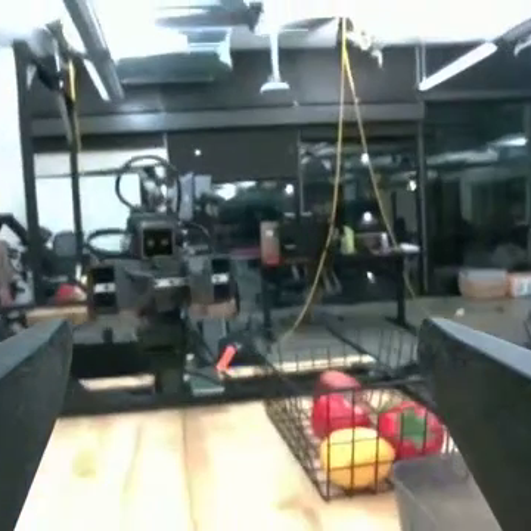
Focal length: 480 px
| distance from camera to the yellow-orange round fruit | 490 millimeters. |
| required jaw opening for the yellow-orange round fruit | 75 millimeters. |
